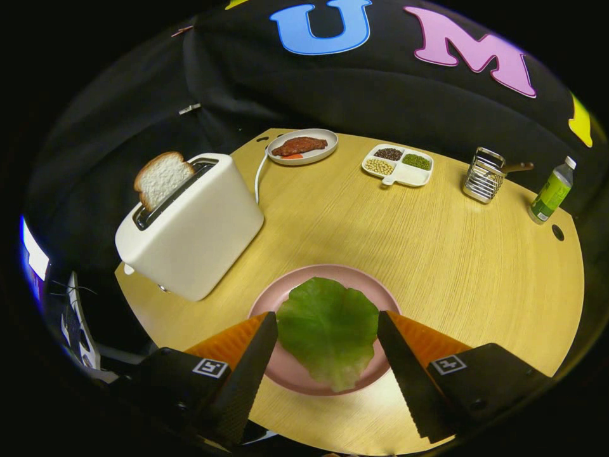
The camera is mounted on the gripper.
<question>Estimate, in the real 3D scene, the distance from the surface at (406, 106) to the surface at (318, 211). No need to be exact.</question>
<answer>Best guess: 17 in.</answer>
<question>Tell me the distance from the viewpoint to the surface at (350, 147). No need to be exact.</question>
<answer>About 20 in.</answer>
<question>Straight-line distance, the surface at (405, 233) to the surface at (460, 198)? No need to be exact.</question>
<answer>The distance is about 7 in.</answer>
